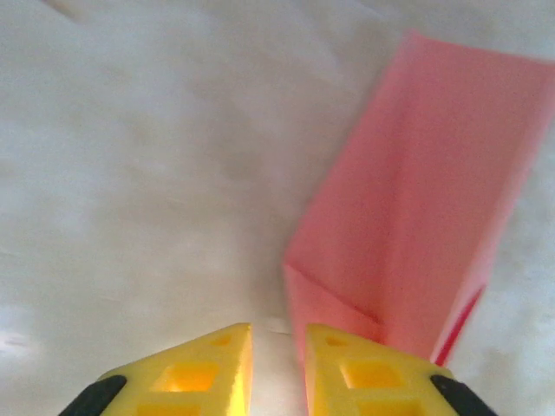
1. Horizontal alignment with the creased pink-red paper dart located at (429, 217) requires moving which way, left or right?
right
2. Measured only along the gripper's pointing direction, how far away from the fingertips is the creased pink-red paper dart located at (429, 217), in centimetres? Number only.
5.4
